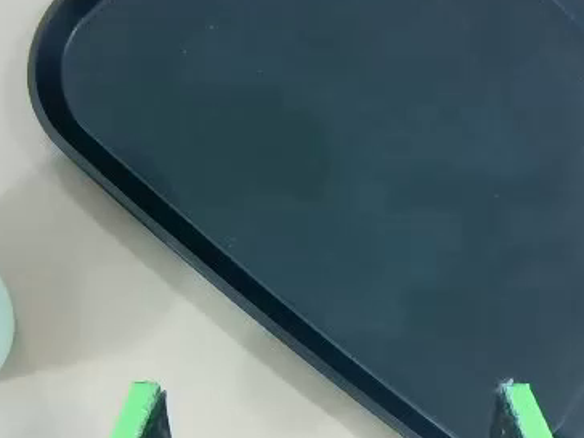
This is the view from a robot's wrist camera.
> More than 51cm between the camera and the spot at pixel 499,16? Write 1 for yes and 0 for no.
0
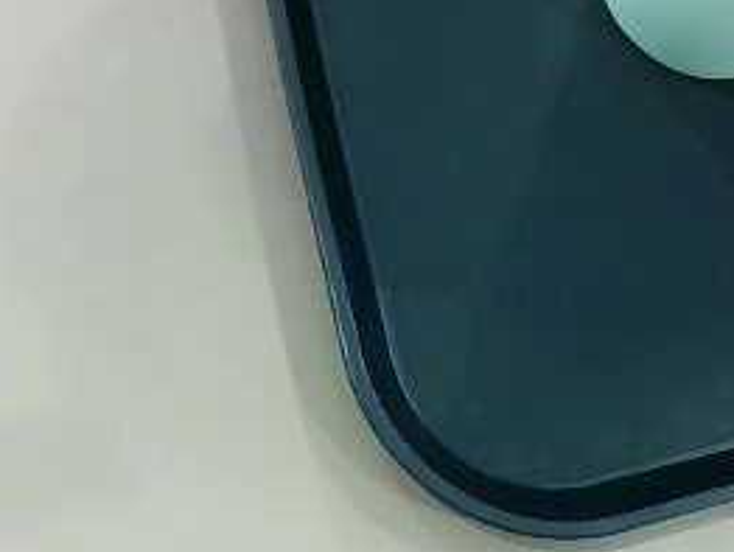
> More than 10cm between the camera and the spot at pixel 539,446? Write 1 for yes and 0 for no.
1
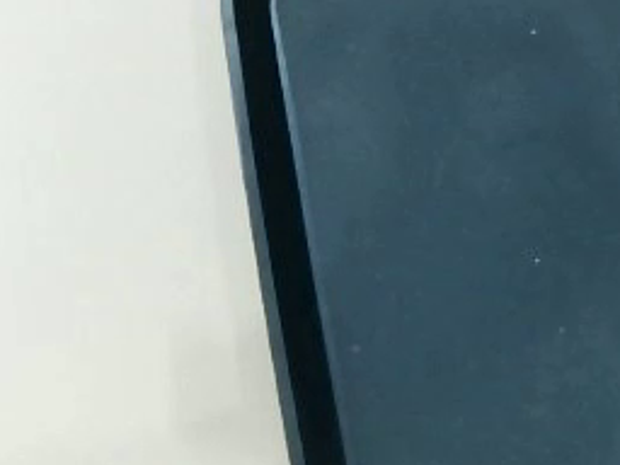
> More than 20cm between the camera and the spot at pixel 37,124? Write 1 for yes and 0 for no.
1
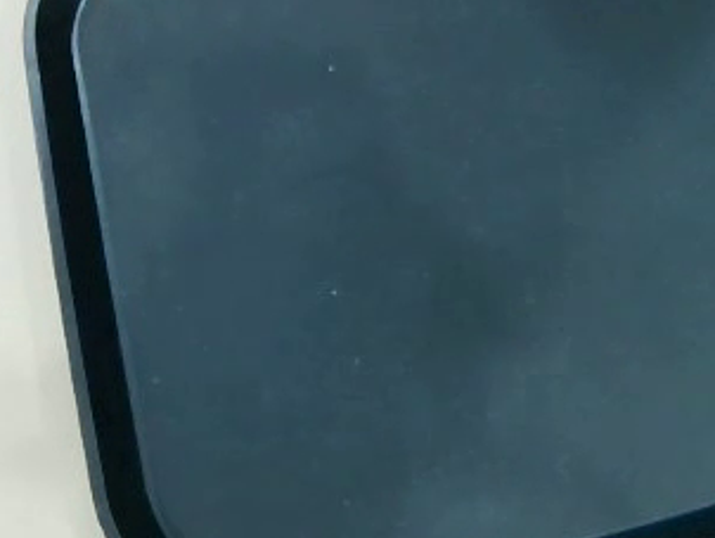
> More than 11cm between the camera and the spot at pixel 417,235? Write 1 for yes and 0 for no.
1
